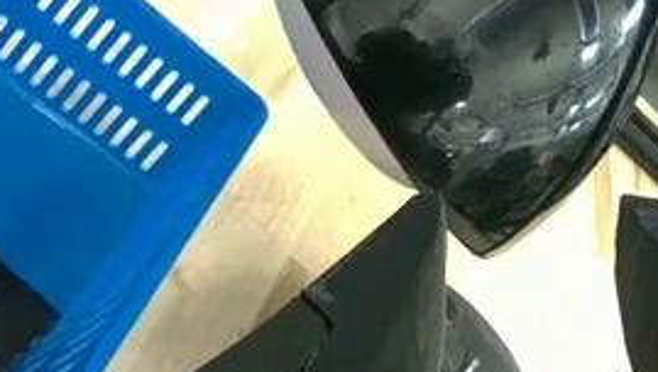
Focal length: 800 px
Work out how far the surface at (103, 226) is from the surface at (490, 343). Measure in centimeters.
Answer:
I get 16.6 centimeters.
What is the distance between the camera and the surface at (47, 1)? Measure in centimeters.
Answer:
29.3 centimeters.
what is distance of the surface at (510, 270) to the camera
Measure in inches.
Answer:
I'd say 18.3 inches.
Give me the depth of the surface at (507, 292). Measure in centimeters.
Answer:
Around 44.7 centimeters.
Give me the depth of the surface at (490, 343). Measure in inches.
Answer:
That's 13.8 inches.
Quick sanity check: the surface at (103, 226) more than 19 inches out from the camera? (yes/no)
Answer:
No.
